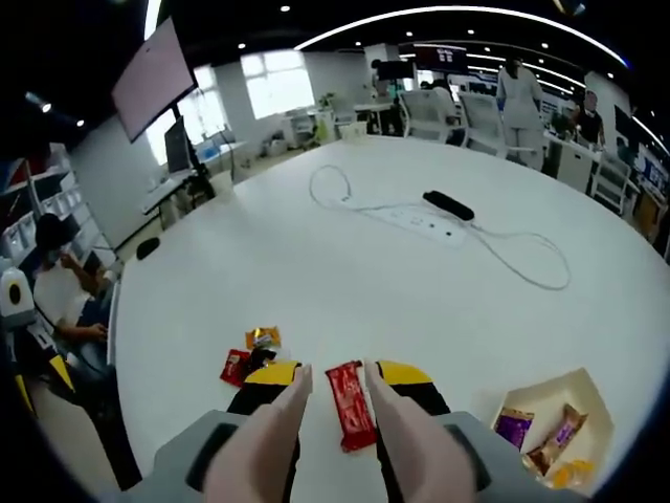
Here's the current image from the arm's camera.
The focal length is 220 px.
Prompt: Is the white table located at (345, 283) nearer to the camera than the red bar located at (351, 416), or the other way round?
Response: The red bar.

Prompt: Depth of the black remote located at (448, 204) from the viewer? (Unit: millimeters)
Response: 365 millimeters.

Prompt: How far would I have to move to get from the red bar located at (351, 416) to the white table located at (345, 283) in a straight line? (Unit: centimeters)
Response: 17 centimeters.

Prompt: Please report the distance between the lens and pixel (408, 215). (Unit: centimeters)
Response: 38 centimeters.

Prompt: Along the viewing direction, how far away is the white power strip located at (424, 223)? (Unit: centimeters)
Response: 36 centimeters.

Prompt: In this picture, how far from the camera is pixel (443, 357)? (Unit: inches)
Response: 7 inches.

